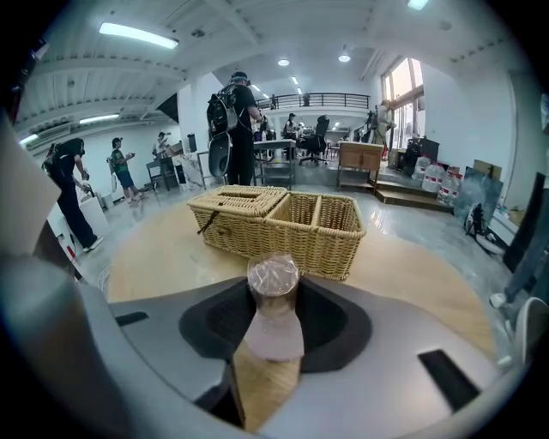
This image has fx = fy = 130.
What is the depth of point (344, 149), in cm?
165.5
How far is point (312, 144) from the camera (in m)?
2.62
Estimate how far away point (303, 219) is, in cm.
29.3
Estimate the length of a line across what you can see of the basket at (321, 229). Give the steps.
Real size ≈ 12.9 cm
Opposite edges: (264, 220), (358, 242)
Size in pixels = sqrt((358 - 264)^2 + (242 - 220)^2) = 97 px
